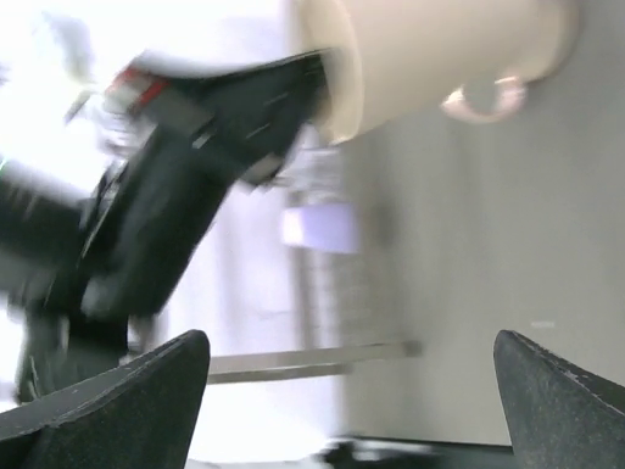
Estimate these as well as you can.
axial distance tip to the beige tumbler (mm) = 203
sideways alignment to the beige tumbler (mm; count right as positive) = +30
